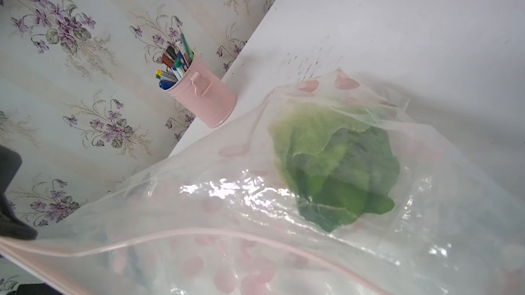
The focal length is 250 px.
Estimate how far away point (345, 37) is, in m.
0.41
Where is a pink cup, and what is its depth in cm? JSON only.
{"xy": [200, 90], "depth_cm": 47.5}
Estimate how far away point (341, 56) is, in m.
0.40
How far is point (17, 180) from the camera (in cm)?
51.6
